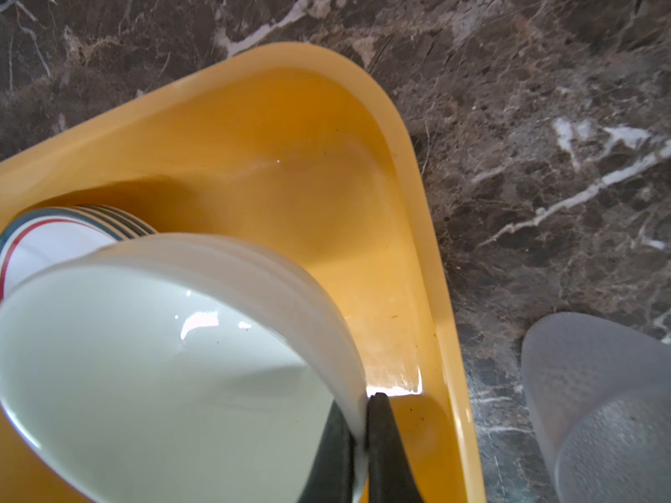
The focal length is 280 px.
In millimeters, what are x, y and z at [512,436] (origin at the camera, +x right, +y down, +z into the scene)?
(119, 116, 179)

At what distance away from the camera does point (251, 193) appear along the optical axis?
195 mm

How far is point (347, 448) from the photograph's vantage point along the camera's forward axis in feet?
0.234

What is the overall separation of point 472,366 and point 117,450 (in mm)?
182

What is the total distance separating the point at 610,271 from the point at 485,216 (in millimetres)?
73

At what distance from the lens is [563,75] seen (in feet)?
0.434

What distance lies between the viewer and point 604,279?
0.473ft

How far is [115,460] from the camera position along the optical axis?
0.378 ft

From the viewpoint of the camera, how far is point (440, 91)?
151 millimetres

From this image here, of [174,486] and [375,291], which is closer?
[174,486]

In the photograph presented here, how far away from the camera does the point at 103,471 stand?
0.372ft

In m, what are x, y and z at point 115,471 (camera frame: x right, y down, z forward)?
(-0.082, 0.077, 0.115)

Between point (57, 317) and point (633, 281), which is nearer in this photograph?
point (57, 317)

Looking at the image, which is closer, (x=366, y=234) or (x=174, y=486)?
(x=174, y=486)

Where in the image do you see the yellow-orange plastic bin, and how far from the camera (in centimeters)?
(424,221), 9.9 centimeters

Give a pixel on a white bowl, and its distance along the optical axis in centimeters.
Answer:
(155, 370), 12.2 centimeters

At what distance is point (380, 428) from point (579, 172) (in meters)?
0.158

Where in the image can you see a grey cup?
(638, 409)

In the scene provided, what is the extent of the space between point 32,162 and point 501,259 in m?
0.247

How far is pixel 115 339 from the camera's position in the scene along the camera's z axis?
110 mm
